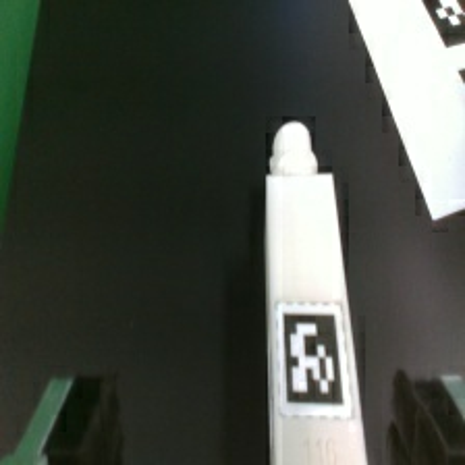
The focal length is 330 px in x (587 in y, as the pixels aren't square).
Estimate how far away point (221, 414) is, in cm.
14.6
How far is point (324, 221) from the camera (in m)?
0.141
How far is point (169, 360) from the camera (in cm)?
15.5
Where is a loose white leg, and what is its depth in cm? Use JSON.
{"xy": [308, 281], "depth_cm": 13.2}
